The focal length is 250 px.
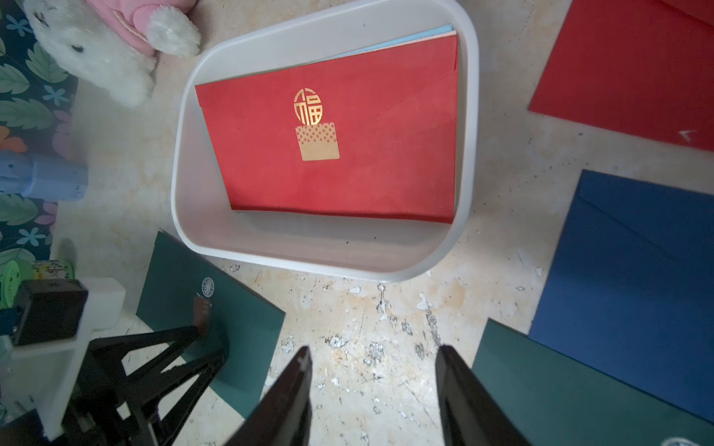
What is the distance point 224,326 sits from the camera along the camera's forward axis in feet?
0.886

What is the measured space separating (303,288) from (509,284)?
0.172 meters

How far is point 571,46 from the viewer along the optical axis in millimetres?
170

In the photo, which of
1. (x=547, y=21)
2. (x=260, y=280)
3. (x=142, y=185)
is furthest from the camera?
(x=142, y=185)

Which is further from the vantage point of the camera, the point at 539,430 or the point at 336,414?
the point at 336,414

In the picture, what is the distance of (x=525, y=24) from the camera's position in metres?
0.182

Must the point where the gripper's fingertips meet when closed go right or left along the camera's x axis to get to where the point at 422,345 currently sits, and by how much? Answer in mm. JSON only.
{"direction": "right", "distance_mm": 43}

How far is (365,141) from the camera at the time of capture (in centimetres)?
19.0

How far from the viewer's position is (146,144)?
355mm

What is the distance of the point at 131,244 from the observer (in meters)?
0.351

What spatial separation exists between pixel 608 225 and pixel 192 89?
33.3cm

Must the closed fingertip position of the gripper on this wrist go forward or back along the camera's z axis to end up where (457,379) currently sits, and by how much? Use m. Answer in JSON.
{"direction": "back", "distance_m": 0.029}

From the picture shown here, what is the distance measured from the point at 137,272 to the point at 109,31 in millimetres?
282

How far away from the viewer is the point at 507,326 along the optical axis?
17.2cm

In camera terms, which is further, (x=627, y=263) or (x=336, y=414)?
(x=336, y=414)

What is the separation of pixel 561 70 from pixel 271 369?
1.088 ft

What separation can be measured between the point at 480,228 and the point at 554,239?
4.5 centimetres

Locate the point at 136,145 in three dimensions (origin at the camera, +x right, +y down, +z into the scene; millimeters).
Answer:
(-338, -99, 366)

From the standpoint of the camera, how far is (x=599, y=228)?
15.7cm

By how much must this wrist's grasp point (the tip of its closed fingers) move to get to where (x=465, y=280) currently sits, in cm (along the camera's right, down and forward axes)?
(7.2, -0.8, 8.9)

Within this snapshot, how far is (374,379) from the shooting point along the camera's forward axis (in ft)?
0.670

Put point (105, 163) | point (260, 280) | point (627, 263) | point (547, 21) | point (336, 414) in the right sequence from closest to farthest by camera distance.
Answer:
point (627, 263) → point (547, 21) → point (336, 414) → point (260, 280) → point (105, 163)

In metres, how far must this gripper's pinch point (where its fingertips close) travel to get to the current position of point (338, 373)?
0.145

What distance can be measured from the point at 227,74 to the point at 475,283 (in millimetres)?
267

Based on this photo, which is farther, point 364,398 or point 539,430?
point 364,398

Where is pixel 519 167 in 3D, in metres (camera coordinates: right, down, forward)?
(0.108, -0.033, 0.177)

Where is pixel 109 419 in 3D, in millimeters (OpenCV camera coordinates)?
(-185, 135, 180)
